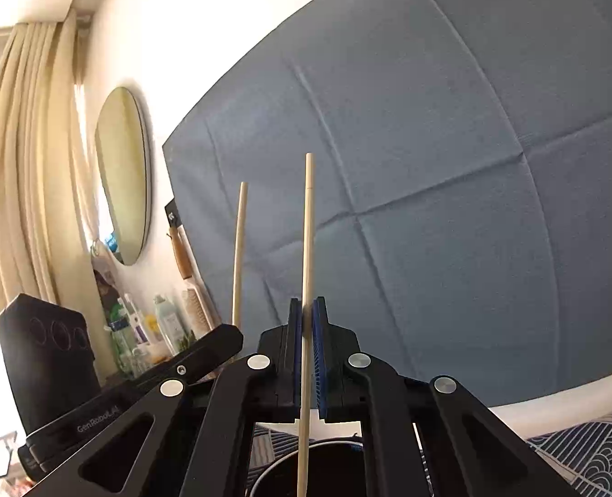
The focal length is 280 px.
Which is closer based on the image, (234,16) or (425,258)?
(425,258)

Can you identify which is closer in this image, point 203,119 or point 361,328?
point 361,328

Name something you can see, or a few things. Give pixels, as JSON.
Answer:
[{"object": "patterned tablecloth", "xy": [611, 458]}, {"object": "mirror", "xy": [124, 176]}]

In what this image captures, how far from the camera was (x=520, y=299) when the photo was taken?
9.21 inches

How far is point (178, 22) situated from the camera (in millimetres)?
436

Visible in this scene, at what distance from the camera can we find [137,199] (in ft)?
2.13

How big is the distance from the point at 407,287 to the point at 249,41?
17.01 inches

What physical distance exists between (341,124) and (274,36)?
188mm

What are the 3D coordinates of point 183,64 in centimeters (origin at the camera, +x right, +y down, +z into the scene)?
(-25.6, -38.4, 45.1)

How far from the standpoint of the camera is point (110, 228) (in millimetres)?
886

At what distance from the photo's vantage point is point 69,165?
2.767ft

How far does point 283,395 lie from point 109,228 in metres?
1.11

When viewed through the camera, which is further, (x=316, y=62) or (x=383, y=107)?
(x=316, y=62)

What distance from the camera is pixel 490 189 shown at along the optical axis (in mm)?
233

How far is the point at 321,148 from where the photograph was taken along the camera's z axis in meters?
0.33

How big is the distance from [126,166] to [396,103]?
0.74 metres

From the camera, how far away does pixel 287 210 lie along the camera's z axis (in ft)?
1.27

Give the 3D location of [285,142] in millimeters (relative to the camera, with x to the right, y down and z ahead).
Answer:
(-28, -145, 362)
